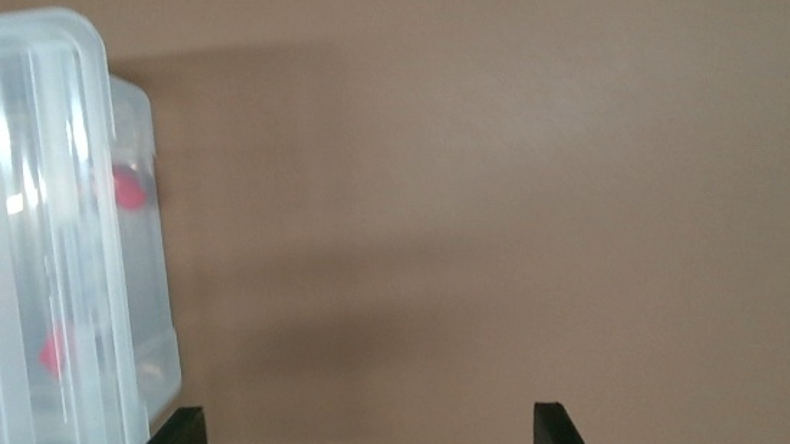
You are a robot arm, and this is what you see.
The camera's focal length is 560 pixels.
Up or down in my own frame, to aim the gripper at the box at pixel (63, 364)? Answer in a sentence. In the gripper frame, the vertical direction toward the box at pixel (63, 364) is down.
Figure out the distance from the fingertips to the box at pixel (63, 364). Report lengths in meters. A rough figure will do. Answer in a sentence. The distance from the fingertips to the box is 0.38 m.
